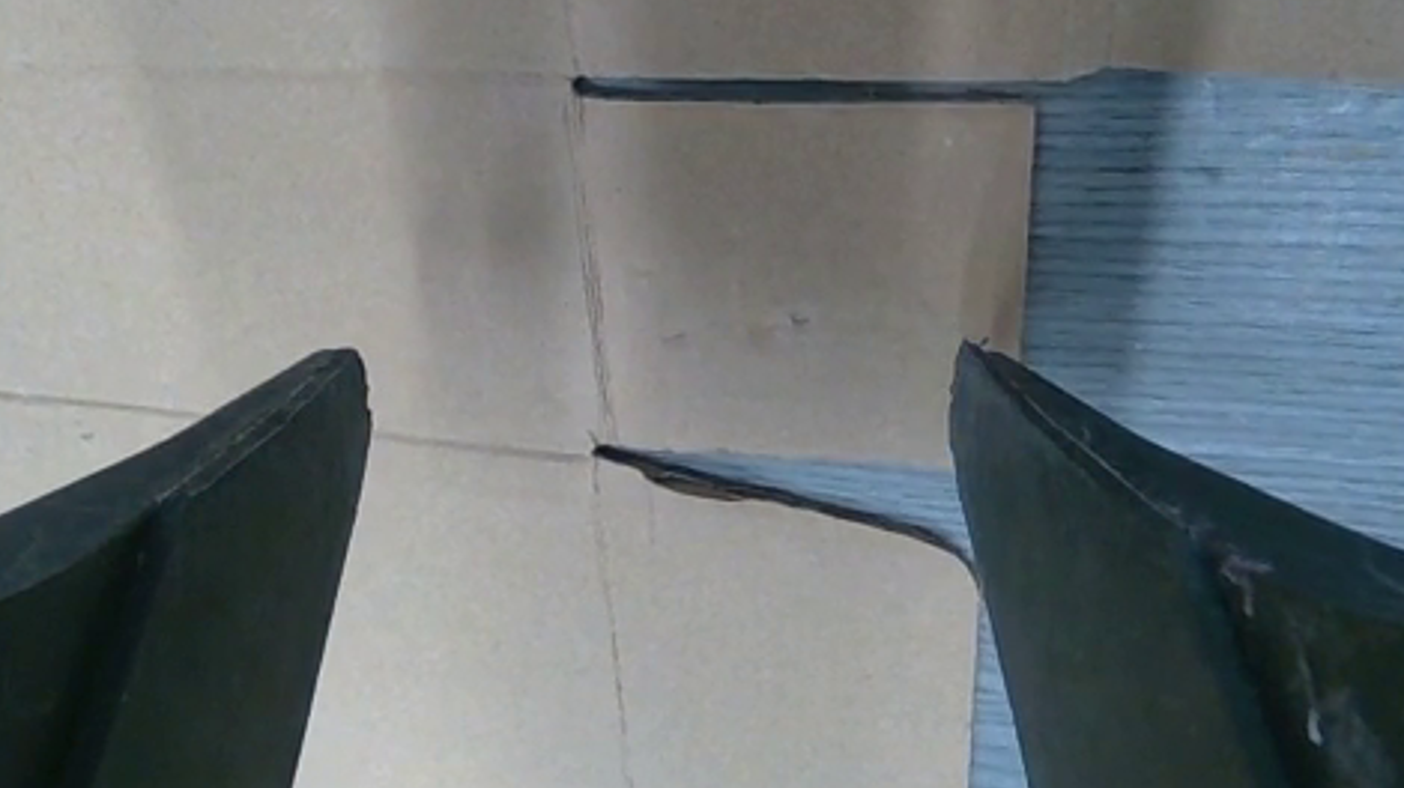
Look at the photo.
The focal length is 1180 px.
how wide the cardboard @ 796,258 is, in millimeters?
Approximately 57 mm.
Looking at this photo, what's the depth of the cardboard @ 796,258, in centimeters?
Approximately 15.5 cm.
